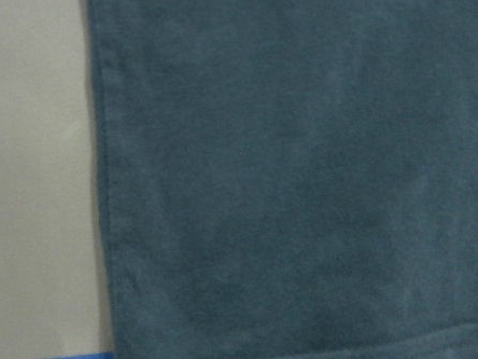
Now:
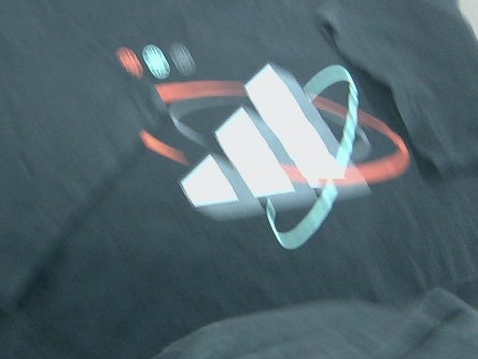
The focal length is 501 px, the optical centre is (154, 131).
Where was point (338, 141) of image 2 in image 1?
out of view
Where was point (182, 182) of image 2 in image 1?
out of view
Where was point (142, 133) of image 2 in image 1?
out of view
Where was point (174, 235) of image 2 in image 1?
out of view
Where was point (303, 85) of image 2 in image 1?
out of view
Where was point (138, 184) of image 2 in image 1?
out of view
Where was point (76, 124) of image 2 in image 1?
out of view
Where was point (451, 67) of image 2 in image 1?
out of view
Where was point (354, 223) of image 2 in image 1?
out of view
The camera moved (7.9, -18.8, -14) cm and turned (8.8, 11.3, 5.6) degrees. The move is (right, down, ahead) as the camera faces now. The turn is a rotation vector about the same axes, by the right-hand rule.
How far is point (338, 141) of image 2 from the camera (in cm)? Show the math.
Match in image 1: out of view, so can't triangulate
Depth ≈ 43.4 cm
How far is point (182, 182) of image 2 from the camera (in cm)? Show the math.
Match in image 1: out of view, so can't triangulate
Depth ≈ 38.7 cm
